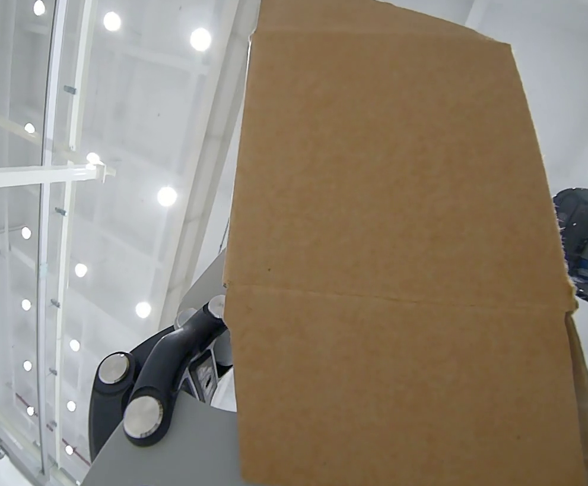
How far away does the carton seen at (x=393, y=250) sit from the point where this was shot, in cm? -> Around 6.1 cm.
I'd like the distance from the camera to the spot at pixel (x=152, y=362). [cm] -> Looks like 6.8 cm.
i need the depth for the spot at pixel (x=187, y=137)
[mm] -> The camera is 3134 mm from the spot at pixel (x=187, y=137).
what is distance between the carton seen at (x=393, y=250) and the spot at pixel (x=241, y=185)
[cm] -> About 3.6 cm apart.
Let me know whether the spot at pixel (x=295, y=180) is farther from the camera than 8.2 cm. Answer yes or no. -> No
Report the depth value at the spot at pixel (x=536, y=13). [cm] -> Maybe 204.4 cm.
